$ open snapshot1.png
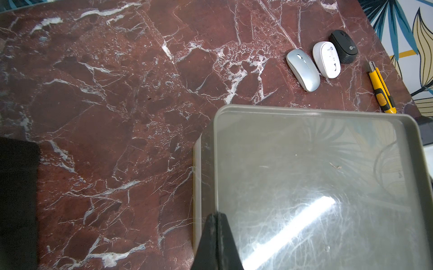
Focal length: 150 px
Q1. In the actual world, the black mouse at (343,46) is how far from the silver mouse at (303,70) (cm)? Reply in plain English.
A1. The 3D distance between the black mouse at (343,46) and the silver mouse at (303,70) comes to 16 cm.

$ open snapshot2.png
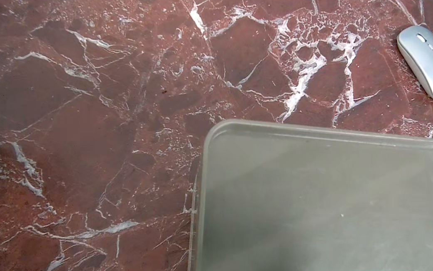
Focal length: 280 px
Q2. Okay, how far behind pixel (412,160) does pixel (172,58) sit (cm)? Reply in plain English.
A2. Measured from the camera, pixel (172,58) sits behind pixel (412,160) by 23 cm.

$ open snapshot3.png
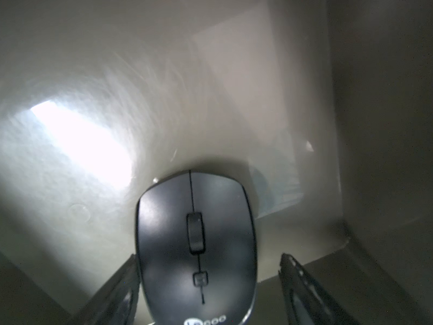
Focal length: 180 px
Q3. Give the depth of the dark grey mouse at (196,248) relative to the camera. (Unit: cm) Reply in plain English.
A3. From the viewpoint of this photo, the dark grey mouse at (196,248) is 9 cm away.

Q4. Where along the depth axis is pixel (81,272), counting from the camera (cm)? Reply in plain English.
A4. Pixel (81,272) has a depth from the camera of 11 cm.

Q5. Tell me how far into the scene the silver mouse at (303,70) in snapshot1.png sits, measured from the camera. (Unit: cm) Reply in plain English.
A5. The silver mouse at (303,70) in snapshot1.png lies at roughly 38 cm from the camera.

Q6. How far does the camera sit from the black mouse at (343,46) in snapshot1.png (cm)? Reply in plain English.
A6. Looking through the camera, the black mouse at (343,46) in snapshot1.png is about 41 cm away.

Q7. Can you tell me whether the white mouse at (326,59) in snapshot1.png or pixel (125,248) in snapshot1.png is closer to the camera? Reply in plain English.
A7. Looking at the white mouse at (326,59) in snapshot1.png and pixel (125,248) in snapshot1.png, what sits nearer the lens is pixel (125,248) in snapshot1.png.

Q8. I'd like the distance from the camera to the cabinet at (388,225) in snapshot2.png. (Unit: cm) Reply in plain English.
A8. In camera coordinates, the cabinet at (388,225) in snapshot2.png has a depth of 13 cm.

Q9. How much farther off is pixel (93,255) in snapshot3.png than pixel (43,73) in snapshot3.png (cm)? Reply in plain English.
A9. The distance from the camera to pixel (93,255) in snapshot3.png exceeds that to pixel (43,73) in snapshot3.png by 3 cm.

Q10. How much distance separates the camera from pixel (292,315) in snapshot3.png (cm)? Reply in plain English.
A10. The z-distance from the camera to pixel (292,315) in snapshot3.png is 9 cm.

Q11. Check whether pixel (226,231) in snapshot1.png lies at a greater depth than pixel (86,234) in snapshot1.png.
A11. no

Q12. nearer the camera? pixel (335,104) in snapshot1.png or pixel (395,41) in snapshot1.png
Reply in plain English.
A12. Checking pixel (335,104) in snapshot1.png against pixel (395,41) in snapshot1.png, the one with less depth is pixel (335,104) in snapshot1.png.

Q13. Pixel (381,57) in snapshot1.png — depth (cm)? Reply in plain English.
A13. The distance between the lens and pixel (381,57) in snapshot1.png is 48 cm.

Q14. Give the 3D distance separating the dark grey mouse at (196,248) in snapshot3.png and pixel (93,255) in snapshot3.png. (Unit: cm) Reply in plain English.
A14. The direct distance between the dark grey mouse at (196,248) in snapshot3.png and pixel (93,255) in snapshot3.png works out to 7 cm.

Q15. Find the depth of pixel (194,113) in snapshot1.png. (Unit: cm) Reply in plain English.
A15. Relative to the camera, pixel (194,113) in snapshot1.png sits at a depth of 32 cm.

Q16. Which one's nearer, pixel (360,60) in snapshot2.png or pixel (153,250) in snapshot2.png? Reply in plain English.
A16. Between pixel (360,60) in snapshot2.png and pixel (153,250) in snapshot2.png, the one more in the foreground is pixel (153,250) in snapshot2.png.

